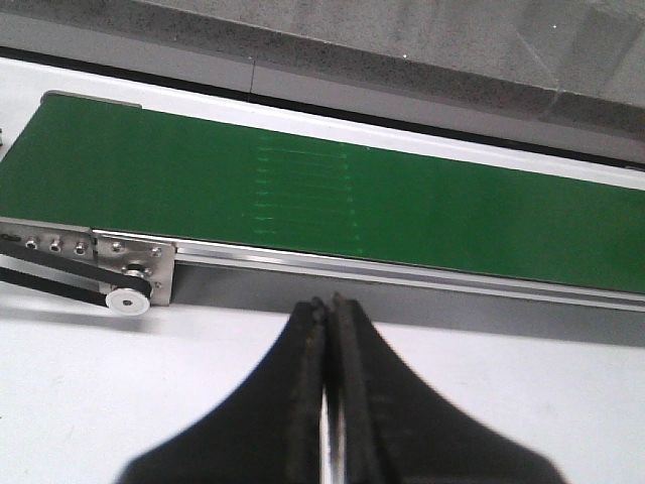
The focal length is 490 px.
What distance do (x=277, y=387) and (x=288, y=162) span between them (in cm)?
35.4

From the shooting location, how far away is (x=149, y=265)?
0.344 metres

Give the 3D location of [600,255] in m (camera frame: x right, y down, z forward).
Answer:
(0.235, 0.031, 0.424)

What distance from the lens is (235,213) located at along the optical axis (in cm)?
36.4

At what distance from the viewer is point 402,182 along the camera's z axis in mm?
440

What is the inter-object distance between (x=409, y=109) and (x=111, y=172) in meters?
0.392

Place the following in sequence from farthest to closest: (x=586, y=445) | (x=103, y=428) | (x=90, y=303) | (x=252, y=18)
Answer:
(x=252, y=18), (x=586, y=445), (x=90, y=303), (x=103, y=428)

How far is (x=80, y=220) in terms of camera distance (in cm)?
32.6

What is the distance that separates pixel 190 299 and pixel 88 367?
0.277ft

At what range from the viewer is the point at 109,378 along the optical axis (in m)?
0.326

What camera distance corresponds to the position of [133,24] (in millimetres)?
543

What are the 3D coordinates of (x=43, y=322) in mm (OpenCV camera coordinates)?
(-193, 71, 345)

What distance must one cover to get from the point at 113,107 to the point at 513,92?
460mm

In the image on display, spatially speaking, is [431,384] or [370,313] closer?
[431,384]

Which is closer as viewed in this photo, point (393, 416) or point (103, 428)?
point (393, 416)

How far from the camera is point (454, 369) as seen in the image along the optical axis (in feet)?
1.289

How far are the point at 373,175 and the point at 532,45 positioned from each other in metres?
0.437

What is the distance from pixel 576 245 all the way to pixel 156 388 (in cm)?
35.4

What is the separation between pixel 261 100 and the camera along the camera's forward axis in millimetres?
621

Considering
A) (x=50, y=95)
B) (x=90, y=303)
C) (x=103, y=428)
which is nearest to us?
(x=103, y=428)

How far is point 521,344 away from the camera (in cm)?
42.6

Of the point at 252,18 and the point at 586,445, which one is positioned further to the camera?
the point at 252,18

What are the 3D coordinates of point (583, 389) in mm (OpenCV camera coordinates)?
(211, 138, 405)
